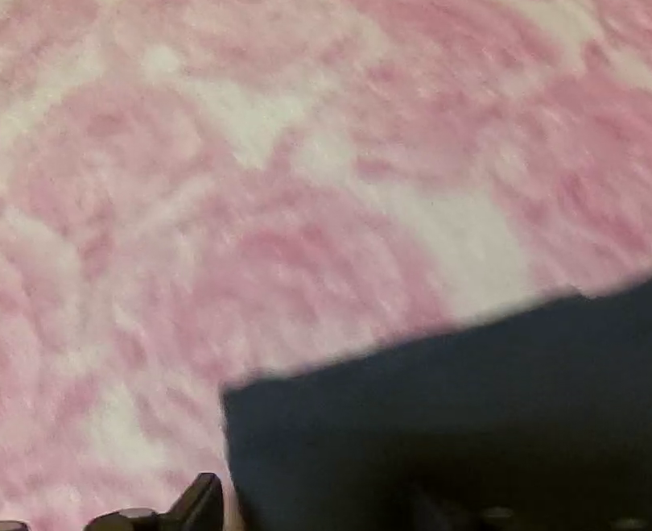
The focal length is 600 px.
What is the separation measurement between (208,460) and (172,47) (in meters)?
0.205

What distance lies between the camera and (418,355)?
0.531 ft

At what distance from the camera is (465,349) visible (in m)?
0.161

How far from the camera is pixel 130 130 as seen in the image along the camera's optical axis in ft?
0.822

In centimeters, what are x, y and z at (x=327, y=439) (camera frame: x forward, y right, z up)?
(15.7, 0.0, -4.7)

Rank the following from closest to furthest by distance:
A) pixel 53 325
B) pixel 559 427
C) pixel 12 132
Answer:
pixel 559 427 → pixel 53 325 → pixel 12 132

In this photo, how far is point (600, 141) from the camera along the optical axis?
0.219 metres

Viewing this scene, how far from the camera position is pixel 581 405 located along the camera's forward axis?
148 millimetres

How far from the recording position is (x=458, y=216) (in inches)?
8.10

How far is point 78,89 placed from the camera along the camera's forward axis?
0.273m

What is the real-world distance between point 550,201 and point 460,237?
1.51 inches

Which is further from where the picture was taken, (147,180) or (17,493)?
(147,180)

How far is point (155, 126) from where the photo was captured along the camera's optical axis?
249mm

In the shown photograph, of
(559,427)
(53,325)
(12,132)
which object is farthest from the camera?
(12,132)

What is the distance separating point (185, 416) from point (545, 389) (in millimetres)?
107

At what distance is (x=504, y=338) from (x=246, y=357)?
0.079m

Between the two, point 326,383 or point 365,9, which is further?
point 365,9

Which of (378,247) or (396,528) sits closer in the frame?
(396,528)

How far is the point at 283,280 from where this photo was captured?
0.654ft

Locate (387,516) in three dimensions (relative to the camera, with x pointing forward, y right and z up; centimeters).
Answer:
(15.1, 1.7, -6.7)

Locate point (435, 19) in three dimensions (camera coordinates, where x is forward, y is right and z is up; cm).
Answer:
(26.8, 5.2, 11.9)

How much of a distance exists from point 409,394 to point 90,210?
149 millimetres

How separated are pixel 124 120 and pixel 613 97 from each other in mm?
213
